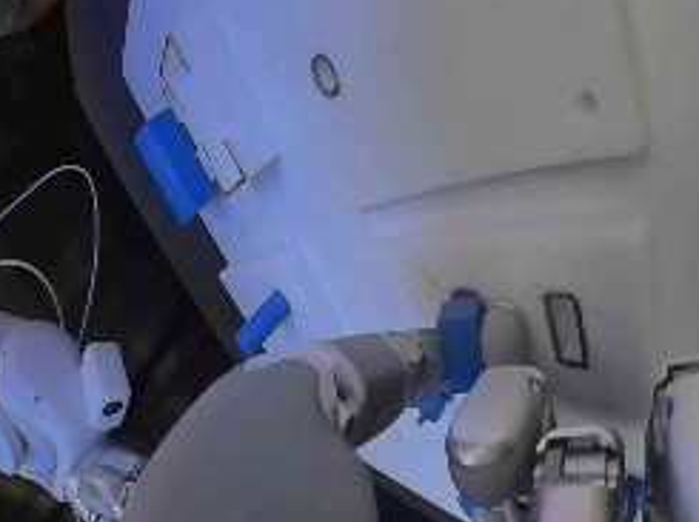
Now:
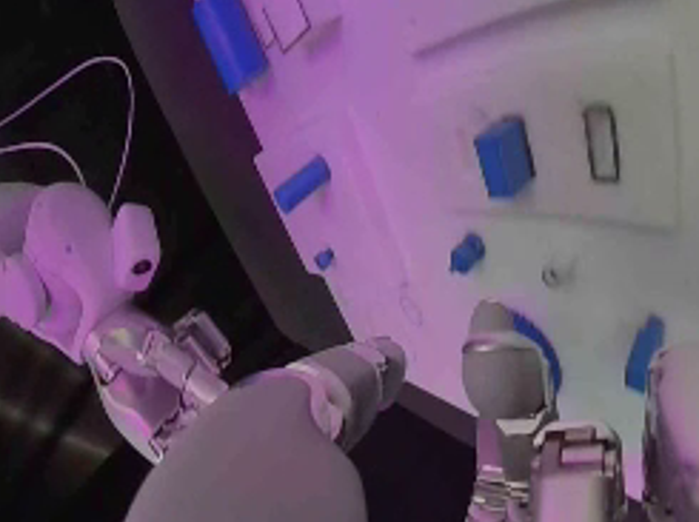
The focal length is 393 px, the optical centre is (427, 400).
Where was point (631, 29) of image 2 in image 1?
[601, 205]
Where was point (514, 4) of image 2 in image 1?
[458, 173]
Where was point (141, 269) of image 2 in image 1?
[112, 410]
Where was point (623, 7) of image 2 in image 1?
[590, 177]
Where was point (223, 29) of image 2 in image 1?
[167, 165]
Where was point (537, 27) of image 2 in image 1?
[487, 195]
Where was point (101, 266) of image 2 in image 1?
[72, 411]
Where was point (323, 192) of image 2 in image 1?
[288, 325]
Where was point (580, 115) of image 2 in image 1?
[540, 299]
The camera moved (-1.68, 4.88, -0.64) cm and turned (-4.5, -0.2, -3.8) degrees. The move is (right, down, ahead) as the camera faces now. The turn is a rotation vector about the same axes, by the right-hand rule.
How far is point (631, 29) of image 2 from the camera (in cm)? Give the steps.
In image 1: (601, 205)
Lens distortion: too large to triangulate
Depth by eye ≈ 8.9 cm
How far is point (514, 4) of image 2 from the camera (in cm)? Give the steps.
In image 1: (458, 173)
Lens distortion: too large to triangulate
Depth by eye ≈ 10.3 cm
